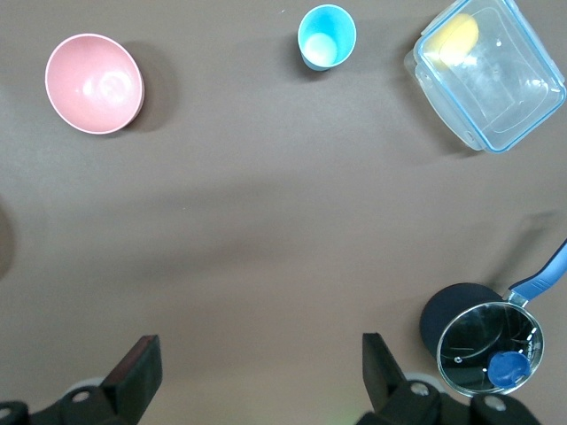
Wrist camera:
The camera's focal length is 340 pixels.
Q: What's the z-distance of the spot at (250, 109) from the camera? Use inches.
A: 21.4 in, roughly.
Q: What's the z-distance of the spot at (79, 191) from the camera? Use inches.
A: 22.4 in, roughly.
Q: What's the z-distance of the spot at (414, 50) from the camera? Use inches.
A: 18.7 in, roughly.
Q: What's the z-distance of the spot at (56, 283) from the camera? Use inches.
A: 23.7 in, roughly.
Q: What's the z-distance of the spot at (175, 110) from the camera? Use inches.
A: 21.4 in, roughly.
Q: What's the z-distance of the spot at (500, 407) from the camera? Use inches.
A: 3.6 in, roughly.
